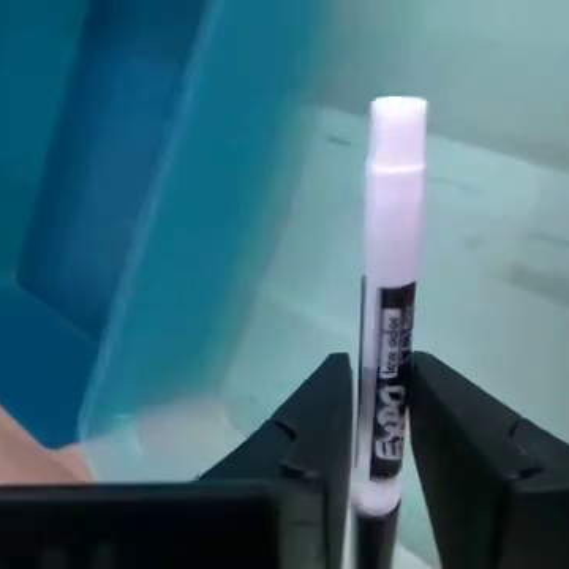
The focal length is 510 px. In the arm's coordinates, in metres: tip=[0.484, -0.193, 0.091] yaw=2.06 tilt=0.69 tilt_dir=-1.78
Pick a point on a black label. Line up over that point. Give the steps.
Black label: at (389, 376)
Where the gripper would land: (495, 351)
Gap right in the image ≈ 0.009 m, after correcting for the viewing angle (in raw pixels, the point is left of the landing spot)
Gap up in the image ≈ 0.001 m
Image right, in the arm's axes = (cos(yaw), sin(yaw)) = (cos(2.06), sin(2.06)) = (-0.470, 0.883)
Image up, in the arm's axes = (-sin(yaw), cos(yaw)) = (-0.883, -0.470)
Move = gap right × image right + gap up × image up = 0.009 × (-0.470, 0.883) + 0.001 × (-0.883, -0.470) = (-0.005, 0.007) m
Target = tip + move = (0.484, -0.193) + (-0.005, 0.007) = (0.479, -0.186) m
Length of the move = √((-0.005)² + 0.007²) = 0.009 m
Lined up before moving (within 0.02 m)? 0.009 < 0.02, so yes
